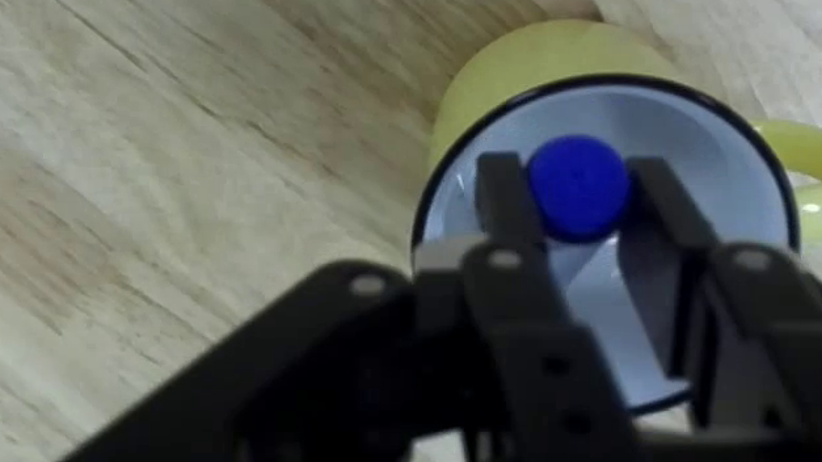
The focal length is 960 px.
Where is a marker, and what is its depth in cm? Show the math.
Pixel: (578, 187)
Opposite edges: (562, 137), (601, 237)
Size in pixels = sqrt((601 - 562)^2 + (237 - 137)^2) = 107 px
Actual size: about 1.8 cm
Distance from the camera = focal length * actual size / size in pixels = 960 * 1.8 / 107 = 16.1 cm
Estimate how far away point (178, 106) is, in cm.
32.1
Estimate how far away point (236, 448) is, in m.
0.09
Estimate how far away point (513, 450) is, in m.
0.09
